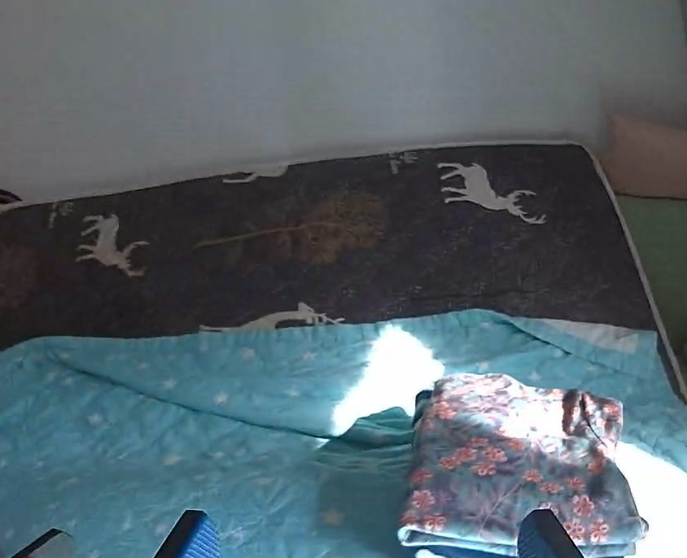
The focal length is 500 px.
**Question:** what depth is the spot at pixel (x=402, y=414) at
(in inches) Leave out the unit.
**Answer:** 29.0

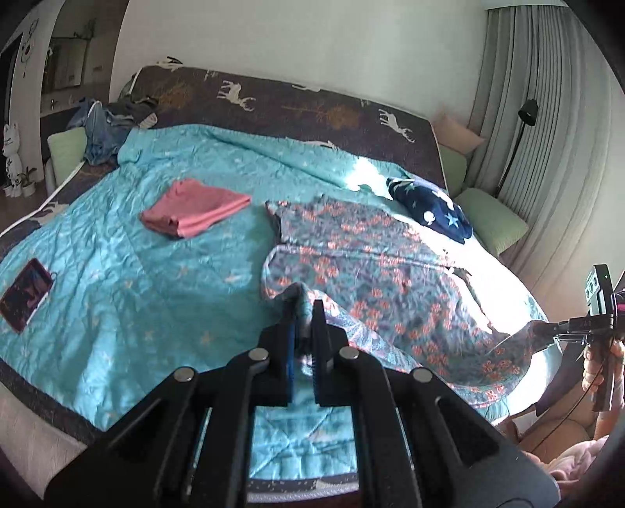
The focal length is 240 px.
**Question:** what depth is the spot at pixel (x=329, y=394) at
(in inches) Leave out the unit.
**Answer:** 2.7

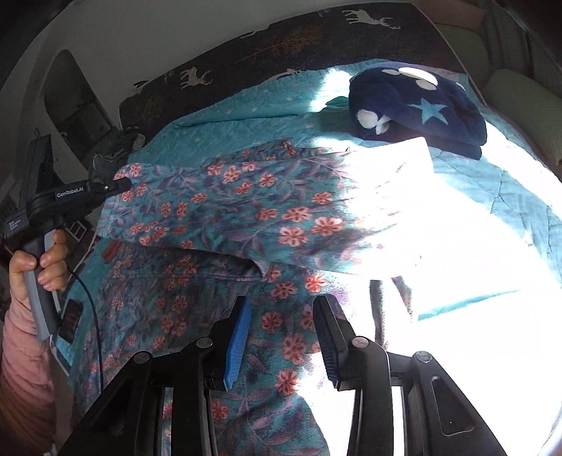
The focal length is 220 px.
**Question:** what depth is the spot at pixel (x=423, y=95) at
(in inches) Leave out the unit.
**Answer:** 7.4

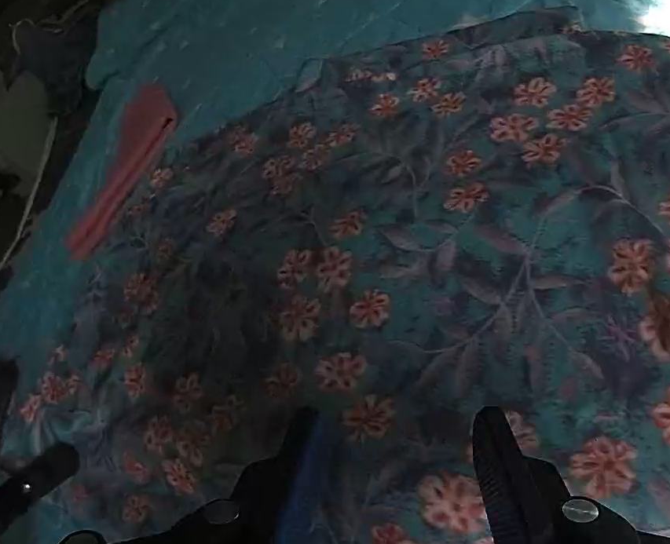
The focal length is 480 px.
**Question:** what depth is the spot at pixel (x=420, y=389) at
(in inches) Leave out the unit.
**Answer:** 5.6

